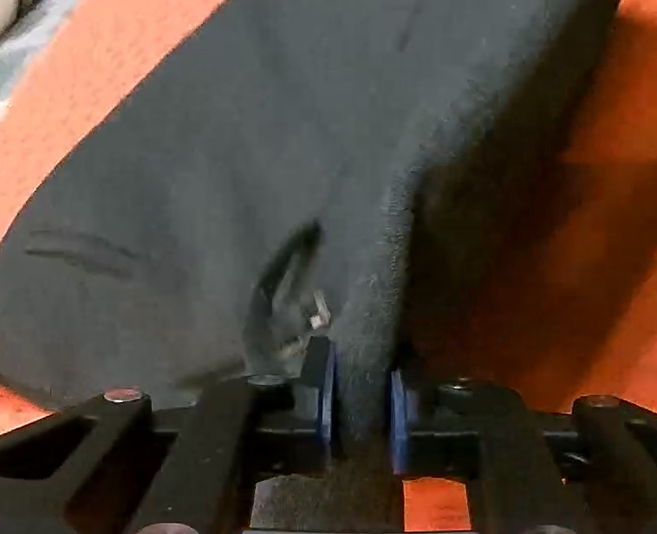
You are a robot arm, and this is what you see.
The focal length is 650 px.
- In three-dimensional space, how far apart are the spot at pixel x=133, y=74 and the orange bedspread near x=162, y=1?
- 11.5 centimeters
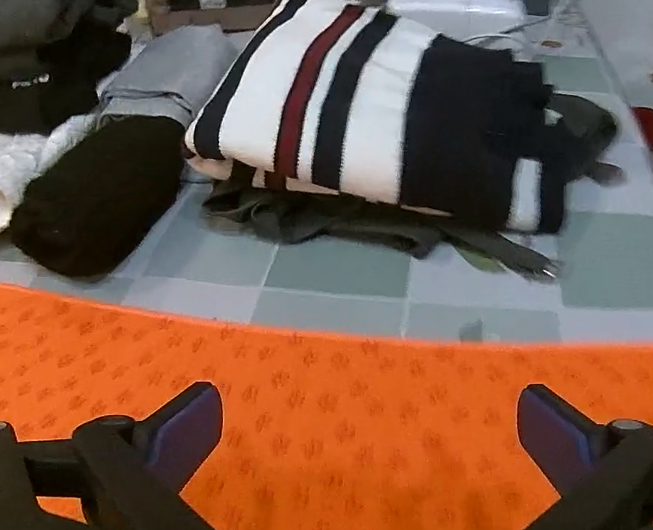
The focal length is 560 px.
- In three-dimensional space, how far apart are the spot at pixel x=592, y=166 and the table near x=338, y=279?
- 24.6 centimeters
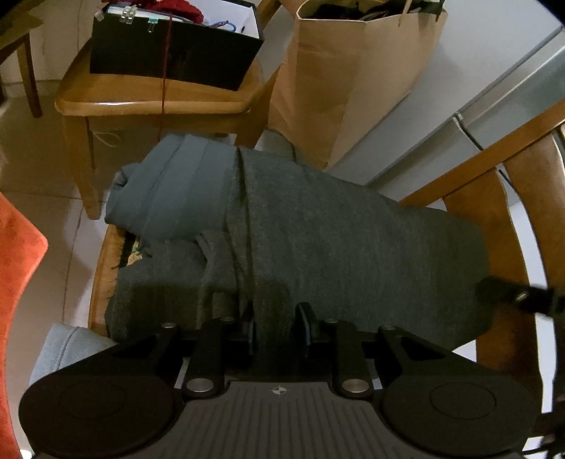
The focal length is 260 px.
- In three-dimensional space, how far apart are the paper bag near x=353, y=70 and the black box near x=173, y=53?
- 30.8 centimeters
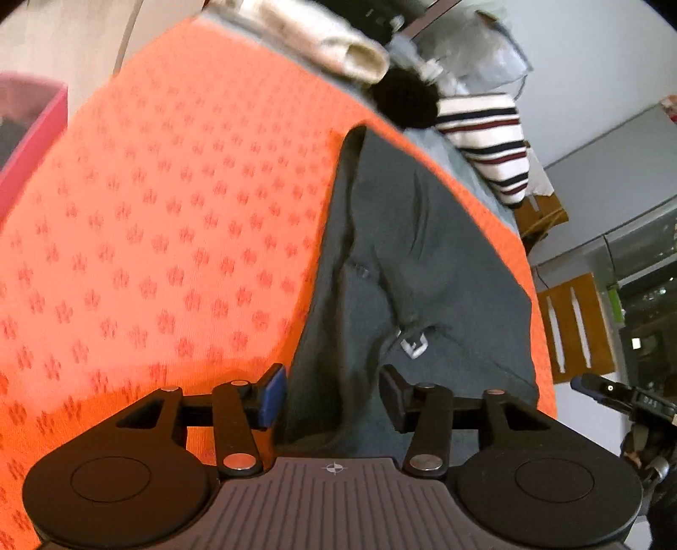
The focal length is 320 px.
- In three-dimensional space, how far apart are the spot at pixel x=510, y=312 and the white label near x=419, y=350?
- 22.6 centimeters
